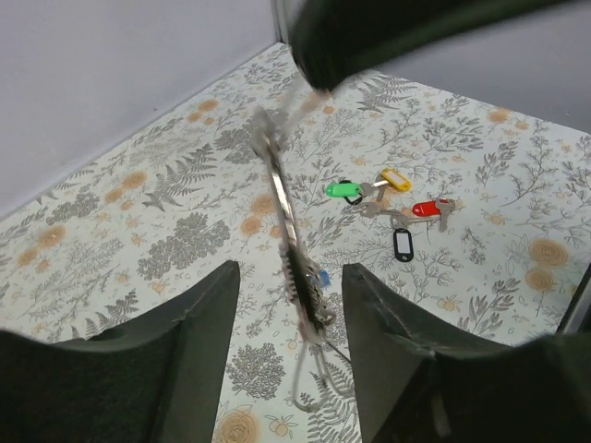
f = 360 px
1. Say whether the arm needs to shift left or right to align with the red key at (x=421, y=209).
Right.
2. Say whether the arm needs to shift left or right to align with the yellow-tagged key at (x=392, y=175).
Right.
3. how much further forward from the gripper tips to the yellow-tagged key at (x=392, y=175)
0.30 m.
